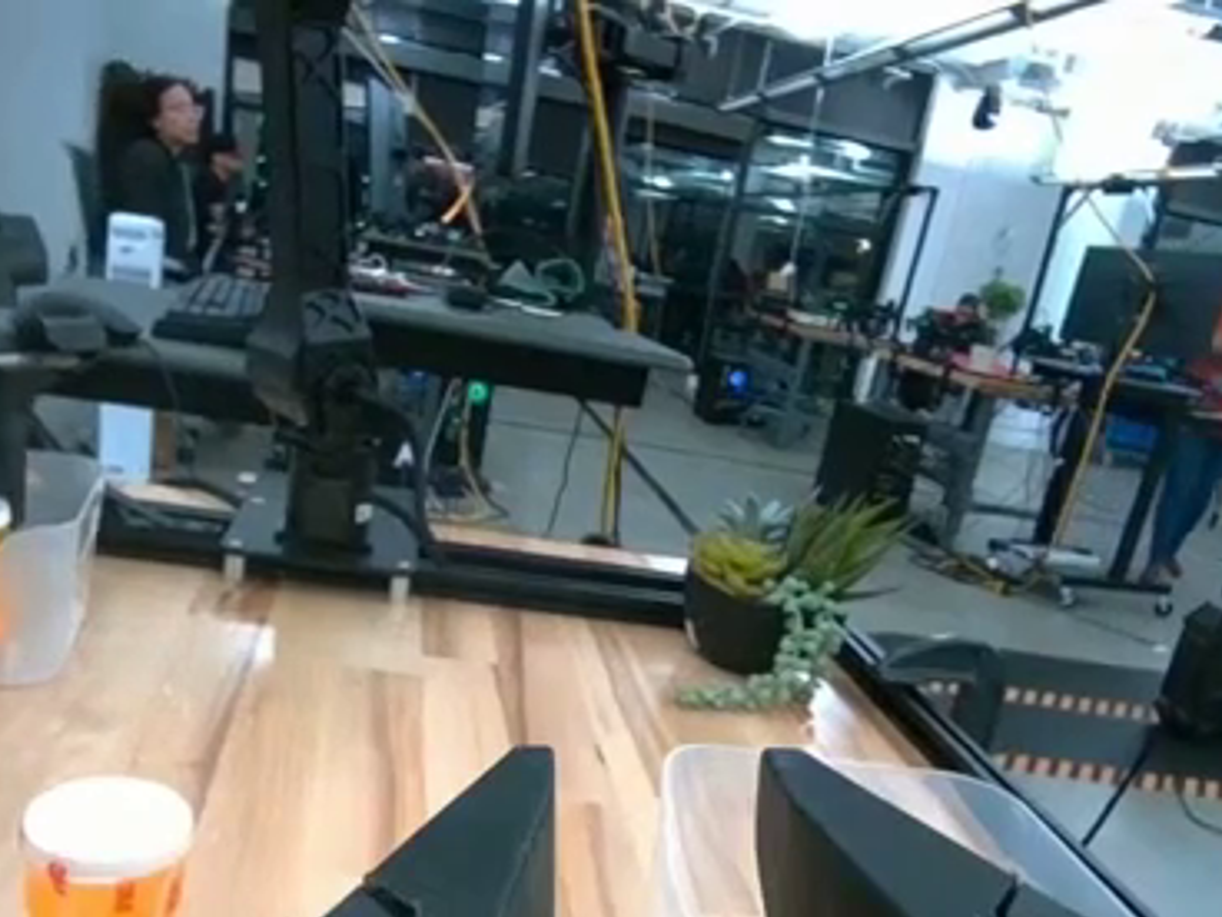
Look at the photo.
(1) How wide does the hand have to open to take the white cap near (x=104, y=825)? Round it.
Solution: 2 in
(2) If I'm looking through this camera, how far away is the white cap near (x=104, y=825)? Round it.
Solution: 12 in
